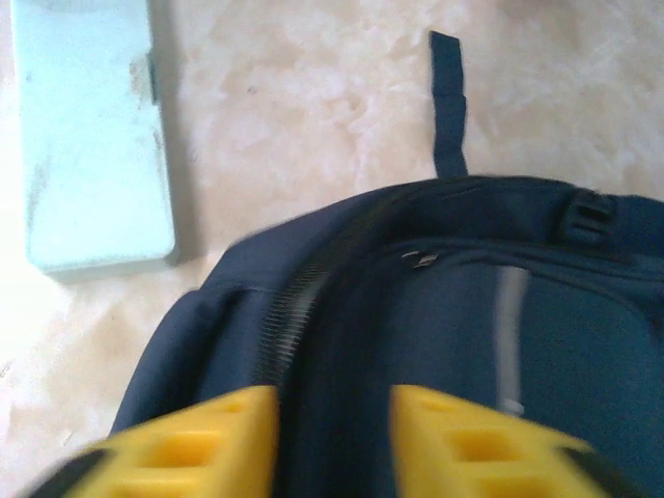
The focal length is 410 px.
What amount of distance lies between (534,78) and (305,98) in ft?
0.64

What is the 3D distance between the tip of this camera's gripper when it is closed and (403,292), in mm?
101

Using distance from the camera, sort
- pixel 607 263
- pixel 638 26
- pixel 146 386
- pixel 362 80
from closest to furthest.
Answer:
pixel 146 386, pixel 607 263, pixel 362 80, pixel 638 26

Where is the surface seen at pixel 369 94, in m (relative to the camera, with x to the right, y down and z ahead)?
(0.025, -0.107, 0.275)

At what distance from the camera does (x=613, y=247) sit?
0.24m

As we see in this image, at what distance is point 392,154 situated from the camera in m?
0.27

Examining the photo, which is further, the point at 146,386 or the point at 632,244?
the point at 632,244

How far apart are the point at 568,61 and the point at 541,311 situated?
0.26 metres

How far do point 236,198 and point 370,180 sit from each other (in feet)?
0.28

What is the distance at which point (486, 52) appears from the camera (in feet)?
1.04

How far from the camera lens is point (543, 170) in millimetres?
300

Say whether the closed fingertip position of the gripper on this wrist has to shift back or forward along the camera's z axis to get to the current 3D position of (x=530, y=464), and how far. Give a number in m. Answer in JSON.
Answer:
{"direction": "back", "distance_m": 0.032}

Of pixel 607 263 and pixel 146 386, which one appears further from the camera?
pixel 607 263

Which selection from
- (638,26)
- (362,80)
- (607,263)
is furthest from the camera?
(638,26)

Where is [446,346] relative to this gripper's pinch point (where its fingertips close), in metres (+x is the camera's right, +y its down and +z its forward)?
(0.049, 0.005, 0.083)

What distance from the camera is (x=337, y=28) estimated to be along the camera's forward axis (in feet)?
0.93

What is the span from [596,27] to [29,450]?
0.50m

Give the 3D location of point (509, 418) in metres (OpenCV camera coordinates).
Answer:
(0.033, 0.030, 0.074)

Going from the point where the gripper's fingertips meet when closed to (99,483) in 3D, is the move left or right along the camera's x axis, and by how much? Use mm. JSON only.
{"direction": "left", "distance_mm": 33}

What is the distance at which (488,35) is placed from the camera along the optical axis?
0.32 meters

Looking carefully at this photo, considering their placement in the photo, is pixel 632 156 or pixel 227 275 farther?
pixel 632 156

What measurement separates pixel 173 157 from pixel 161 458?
191mm

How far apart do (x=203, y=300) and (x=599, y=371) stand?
7.29 inches

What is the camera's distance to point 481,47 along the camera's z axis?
1.038 feet

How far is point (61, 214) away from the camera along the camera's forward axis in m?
0.18

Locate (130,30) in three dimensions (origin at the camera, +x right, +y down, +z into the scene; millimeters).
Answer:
(-108, -119, 215)

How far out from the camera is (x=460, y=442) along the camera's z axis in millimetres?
68
